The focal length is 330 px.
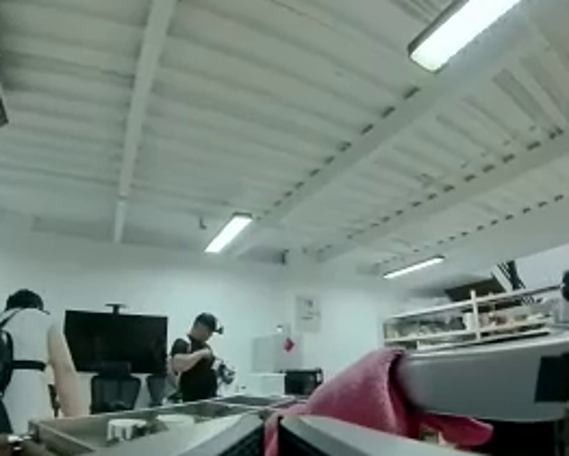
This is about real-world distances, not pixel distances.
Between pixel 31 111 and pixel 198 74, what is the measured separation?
1.310m

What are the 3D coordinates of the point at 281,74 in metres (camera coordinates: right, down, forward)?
(-0.016, -1.003, 2.059)

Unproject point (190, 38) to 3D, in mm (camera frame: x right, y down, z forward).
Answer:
(-539, -1119, 1748)

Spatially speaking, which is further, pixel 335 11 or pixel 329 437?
pixel 335 11

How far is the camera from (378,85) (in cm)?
217.6

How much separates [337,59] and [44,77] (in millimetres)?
1915

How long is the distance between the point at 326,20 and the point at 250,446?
2.091 m

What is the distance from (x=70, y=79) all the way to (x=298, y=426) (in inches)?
97.77

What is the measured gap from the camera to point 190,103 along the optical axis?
2.178 metres

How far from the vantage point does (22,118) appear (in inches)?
79.86

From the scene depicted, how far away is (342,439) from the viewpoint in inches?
3.23

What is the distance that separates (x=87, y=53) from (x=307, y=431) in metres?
2.329

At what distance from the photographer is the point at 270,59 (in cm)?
194.8

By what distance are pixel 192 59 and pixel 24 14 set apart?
1.035 m

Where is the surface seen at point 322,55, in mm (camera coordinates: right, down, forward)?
(241, -1083, 1945)

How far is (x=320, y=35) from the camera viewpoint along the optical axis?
1.823 meters

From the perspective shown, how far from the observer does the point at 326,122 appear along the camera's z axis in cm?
246.3

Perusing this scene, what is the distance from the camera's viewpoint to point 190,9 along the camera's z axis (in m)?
1.599

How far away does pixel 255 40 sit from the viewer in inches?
71.45
